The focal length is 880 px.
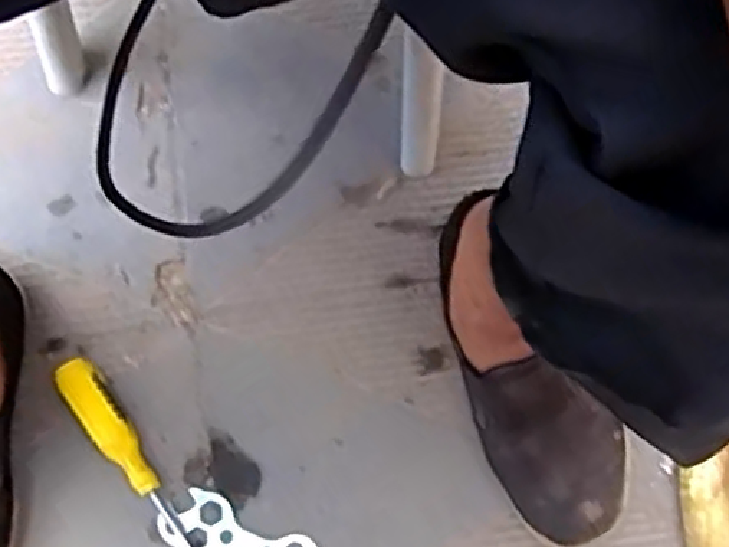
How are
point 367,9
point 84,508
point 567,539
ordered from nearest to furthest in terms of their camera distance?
point 567,539 < point 84,508 < point 367,9

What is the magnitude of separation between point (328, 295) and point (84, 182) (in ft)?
0.672

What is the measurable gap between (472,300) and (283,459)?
184 mm

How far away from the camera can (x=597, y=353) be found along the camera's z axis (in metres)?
0.418

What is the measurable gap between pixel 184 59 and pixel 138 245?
15.2cm

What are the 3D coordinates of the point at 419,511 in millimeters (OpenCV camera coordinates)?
(39, 170, 612)

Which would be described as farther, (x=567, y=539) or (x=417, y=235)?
(x=417, y=235)

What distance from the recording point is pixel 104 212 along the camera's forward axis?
69.9 cm

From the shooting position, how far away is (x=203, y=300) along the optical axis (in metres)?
0.674

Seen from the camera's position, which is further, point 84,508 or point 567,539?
point 84,508

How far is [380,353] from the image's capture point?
2.125 ft

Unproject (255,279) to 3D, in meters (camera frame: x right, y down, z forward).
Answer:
(-0.079, 0.008, 0.674)

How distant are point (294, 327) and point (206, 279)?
75mm

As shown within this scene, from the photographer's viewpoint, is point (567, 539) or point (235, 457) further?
point (235, 457)

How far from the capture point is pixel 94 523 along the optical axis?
24.67 inches

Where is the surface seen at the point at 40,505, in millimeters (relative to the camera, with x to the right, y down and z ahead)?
(-225, 165, 635)

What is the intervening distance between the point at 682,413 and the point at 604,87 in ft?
0.650

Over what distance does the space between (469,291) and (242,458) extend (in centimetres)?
20.8

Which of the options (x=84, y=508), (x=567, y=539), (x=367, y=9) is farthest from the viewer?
(x=367, y=9)

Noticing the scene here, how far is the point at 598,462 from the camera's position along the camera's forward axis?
574 millimetres

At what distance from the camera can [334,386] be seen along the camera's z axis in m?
0.642

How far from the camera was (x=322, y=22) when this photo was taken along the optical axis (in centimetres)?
74.0

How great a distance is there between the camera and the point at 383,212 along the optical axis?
2.246 ft
